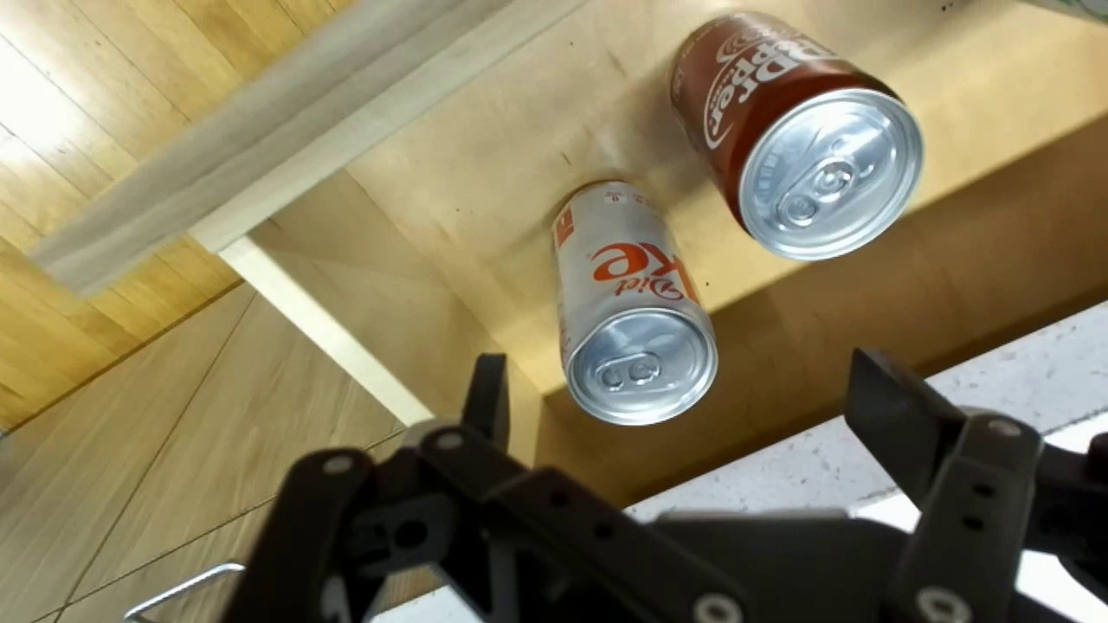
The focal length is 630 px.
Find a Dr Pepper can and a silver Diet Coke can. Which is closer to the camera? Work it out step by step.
Dr Pepper can: at (802, 131), depth ~ 17.8 cm
Silver Diet Coke can: at (640, 357), depth ~ 21.1 cm
Compare the depths: 17.8 < 21.1
Closer to the camera: Dr Pepper can
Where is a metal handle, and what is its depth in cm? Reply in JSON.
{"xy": [183, 587], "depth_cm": 42.2}
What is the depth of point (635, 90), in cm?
26.8
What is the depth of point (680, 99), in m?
0.25
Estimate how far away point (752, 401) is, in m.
0.37
